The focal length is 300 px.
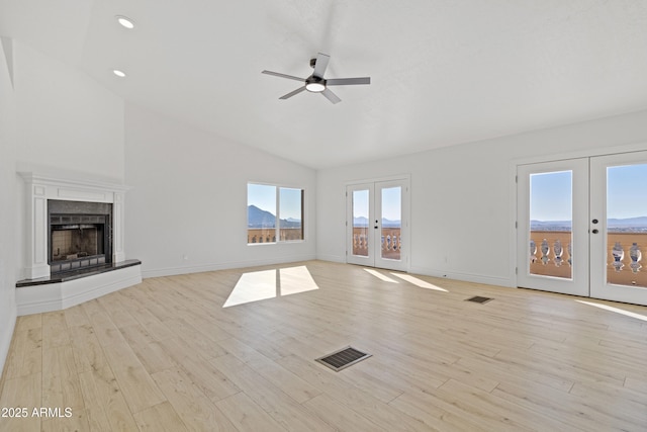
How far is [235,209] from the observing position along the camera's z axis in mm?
6895

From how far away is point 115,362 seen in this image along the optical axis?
237 centimetres

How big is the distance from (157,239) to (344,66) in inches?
183

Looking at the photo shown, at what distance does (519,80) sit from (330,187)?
515 cm

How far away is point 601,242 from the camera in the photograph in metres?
4.23

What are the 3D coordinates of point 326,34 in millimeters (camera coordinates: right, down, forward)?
(27, -1909, 3172)

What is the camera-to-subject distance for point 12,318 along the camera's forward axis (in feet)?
10.2

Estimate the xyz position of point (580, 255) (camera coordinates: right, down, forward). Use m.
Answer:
(3.77, 0.58, 4.40)

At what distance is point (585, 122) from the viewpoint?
4328 mm

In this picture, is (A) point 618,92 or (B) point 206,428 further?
(A) point 618,92

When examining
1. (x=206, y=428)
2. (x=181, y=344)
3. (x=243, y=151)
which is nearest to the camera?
(x=206, y=428)

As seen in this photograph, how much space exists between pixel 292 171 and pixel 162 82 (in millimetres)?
3839

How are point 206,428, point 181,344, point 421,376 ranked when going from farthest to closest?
1. point 181,344
2. point 421,376
3. point 206,428

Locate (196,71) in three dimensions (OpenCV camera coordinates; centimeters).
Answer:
(-178, -202, 421)

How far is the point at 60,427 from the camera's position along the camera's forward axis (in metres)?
1.63

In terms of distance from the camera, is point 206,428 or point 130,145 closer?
point 206,428

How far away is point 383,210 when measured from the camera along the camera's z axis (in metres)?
6.95

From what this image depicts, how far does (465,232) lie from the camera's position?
552 centimetres

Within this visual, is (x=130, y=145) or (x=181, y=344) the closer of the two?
(x=181, y=344)

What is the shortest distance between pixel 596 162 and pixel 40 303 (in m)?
7.59

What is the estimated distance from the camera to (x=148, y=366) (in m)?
2.30

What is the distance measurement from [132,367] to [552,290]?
554 centimetres

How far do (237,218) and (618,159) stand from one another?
22.0 ft
